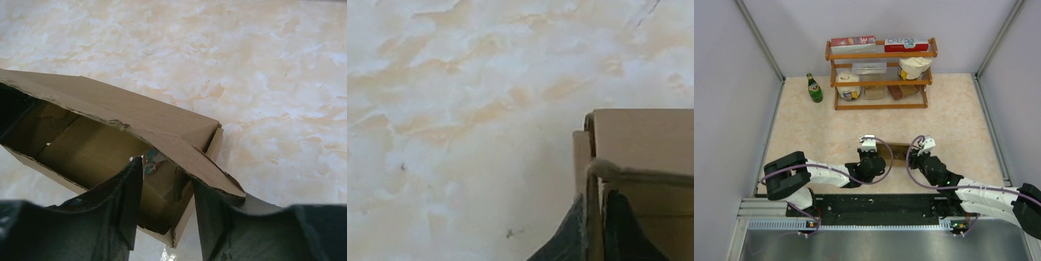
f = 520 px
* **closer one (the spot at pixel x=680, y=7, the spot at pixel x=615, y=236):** The spot at pixel x=615, y=236
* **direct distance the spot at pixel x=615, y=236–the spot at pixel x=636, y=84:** 14.2 centimeters
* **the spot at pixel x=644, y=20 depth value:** 24.9 centimeters
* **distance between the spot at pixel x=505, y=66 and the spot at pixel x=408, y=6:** 5.8 centimeters
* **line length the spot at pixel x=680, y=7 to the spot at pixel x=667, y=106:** 5.6 centimeters
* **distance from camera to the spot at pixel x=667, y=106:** 23.2 centimeters
